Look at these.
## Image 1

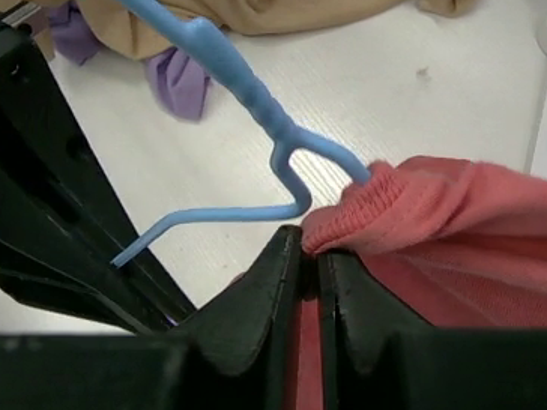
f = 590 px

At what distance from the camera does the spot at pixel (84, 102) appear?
0.545 metres

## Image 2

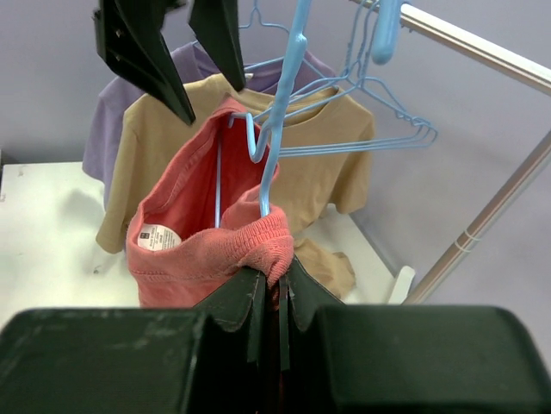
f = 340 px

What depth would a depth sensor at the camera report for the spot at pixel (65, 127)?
0.687 metres

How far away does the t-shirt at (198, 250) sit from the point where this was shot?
0.127 metres

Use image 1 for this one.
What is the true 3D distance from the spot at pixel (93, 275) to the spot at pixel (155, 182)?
0.311 metres

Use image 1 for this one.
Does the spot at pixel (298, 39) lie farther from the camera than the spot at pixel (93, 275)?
Yes

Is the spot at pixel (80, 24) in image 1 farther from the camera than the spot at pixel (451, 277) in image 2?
No

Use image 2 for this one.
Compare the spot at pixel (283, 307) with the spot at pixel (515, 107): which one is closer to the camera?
The spot at pixel (283, 307)

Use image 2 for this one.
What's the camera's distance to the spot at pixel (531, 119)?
0.510 metres

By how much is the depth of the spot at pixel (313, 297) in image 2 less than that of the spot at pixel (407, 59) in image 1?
0.450 metres

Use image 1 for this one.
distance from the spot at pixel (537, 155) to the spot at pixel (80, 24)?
0.419 metres

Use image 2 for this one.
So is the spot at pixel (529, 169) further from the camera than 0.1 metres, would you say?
Yes

